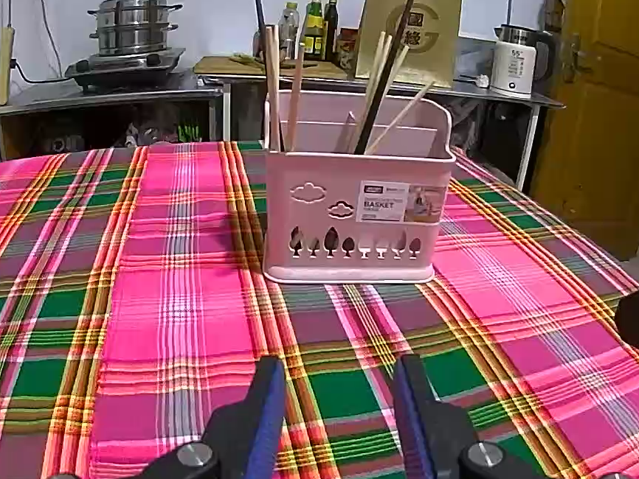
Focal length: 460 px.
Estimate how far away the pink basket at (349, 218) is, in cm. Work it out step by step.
Physical size ≈ 13.9 cm
Opposite edges: (266, 186), (447, 190)
Size in pixels = √((447 − 266)² + (190 − 186)²) = 181 px
Distance = focal length × physical size / size in pixels = 460 × 13.9 / 181 = 35.3 cm
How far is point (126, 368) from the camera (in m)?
0.266
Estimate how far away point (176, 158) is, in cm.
60.9
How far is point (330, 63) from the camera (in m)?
1.439
